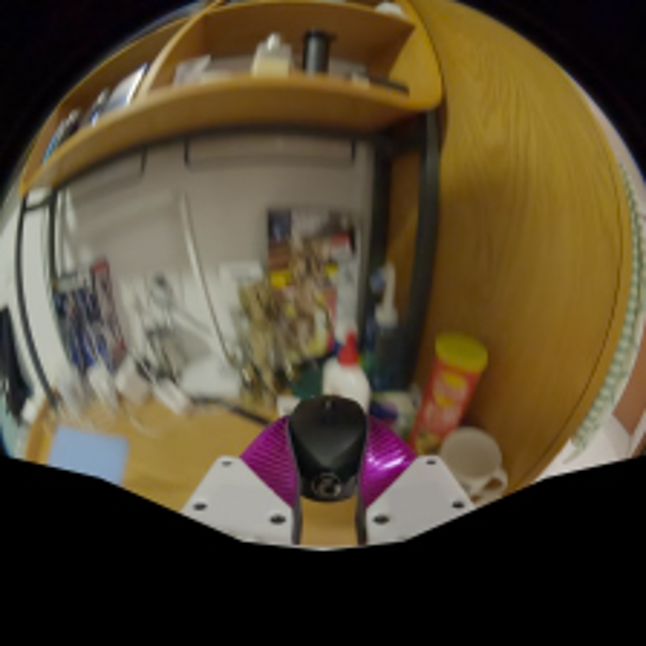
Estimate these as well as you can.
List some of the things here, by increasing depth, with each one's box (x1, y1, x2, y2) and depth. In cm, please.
1. red canister with yellow lid: [410, 332, 487, 456]; 25.0 cm
2. white mug: [438, 427, 508, 508]; 26.6 cm
3. white bottle with red cap: [323, 332, 372, 412]; 33.9 cm

